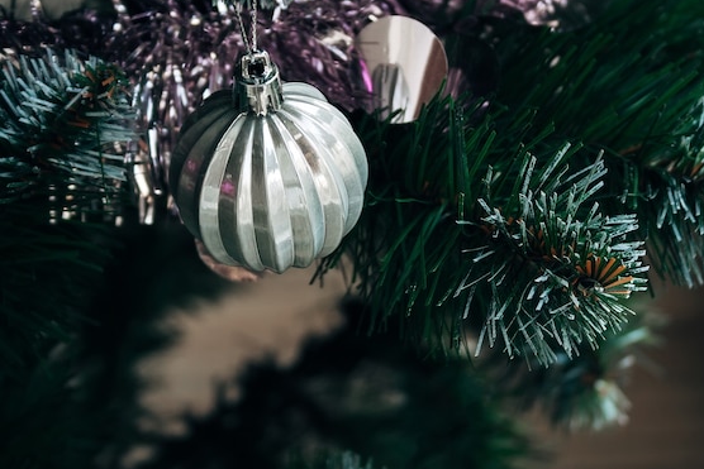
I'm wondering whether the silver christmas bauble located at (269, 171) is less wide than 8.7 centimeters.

Yes

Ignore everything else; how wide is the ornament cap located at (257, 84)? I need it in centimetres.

~1.4 centimeters

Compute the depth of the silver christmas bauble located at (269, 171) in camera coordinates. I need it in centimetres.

~38.8 centimeters

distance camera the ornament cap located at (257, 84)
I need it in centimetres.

~39.2 centimeters

